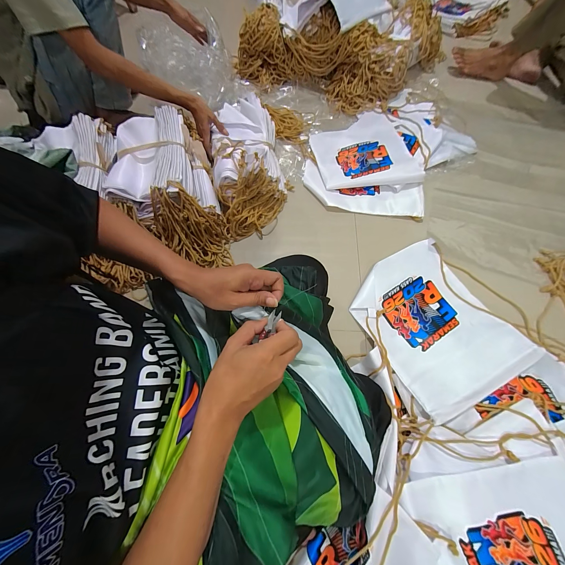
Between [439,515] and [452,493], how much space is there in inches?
1.74

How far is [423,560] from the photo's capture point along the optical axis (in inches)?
16.51

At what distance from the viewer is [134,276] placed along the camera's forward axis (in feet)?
2.221

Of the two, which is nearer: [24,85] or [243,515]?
[243,515]

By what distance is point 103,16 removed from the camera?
2.021 feet

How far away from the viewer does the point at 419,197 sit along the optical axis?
78.1cm

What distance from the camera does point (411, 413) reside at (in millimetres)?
541

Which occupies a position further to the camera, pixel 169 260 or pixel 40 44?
pixel 40 44

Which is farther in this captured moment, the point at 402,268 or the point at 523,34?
the point at 523,34

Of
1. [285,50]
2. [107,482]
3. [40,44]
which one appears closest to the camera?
[107,482]

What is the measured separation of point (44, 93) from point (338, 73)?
0.958 m

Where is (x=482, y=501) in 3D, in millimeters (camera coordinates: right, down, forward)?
(365, 399, 449)

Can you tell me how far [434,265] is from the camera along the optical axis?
2.279 ft

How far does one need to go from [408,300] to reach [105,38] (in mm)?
1072

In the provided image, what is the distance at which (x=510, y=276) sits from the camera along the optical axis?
0.693 meters

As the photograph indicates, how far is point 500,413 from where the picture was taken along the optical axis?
50.6cm

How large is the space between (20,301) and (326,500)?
1.577 ft

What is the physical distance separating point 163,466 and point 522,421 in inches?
25.75

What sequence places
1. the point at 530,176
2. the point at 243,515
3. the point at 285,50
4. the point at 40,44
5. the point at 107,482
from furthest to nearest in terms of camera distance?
1. the point at 285,50
2. the point at 530,176
3. the point at 40,44
4. the point at 243,515
5. the point at 107,482

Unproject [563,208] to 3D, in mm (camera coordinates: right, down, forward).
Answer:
(866, -229, 760)

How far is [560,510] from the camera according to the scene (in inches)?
17.38

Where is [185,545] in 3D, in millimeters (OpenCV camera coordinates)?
(-102, 277, 259)

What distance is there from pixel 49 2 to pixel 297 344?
2.940 ft
